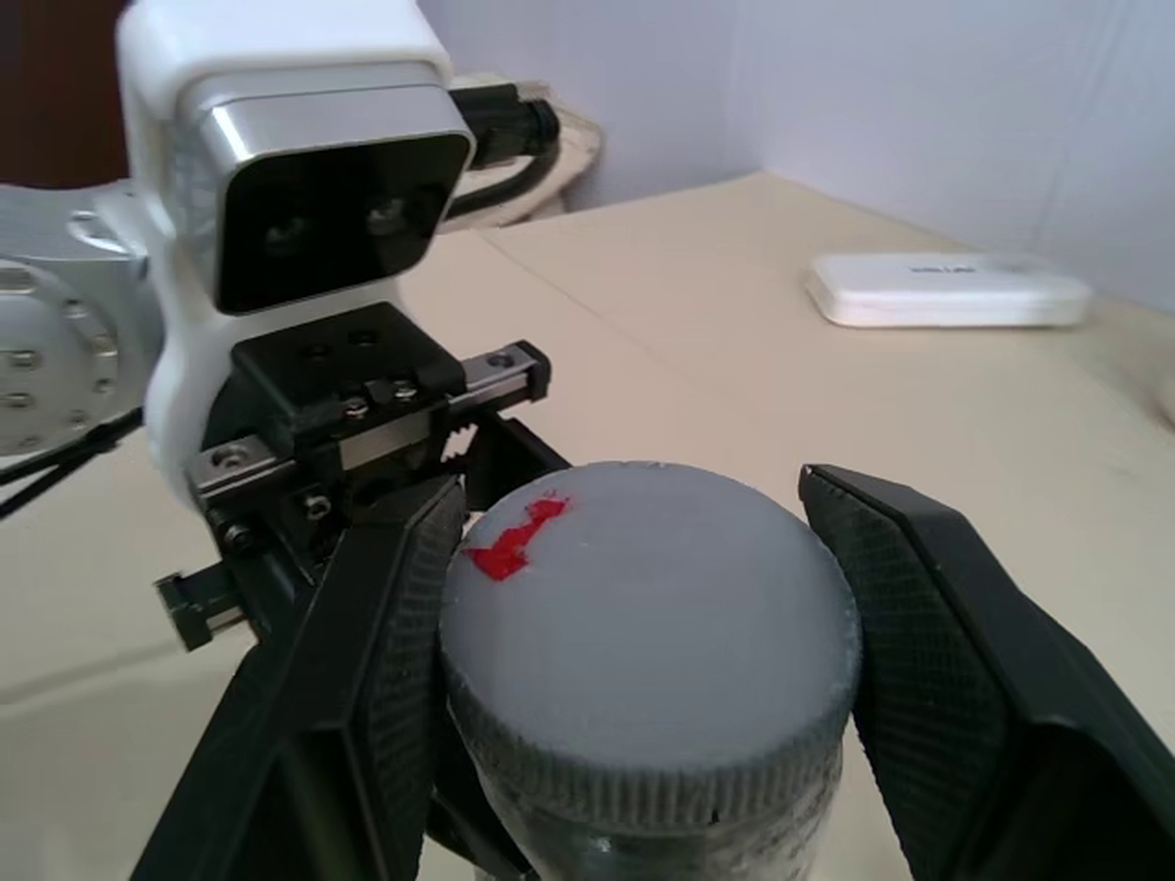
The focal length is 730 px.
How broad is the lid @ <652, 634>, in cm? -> It's about 4.5 cm across.
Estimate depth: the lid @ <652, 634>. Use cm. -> I'd say 7.8 cm.
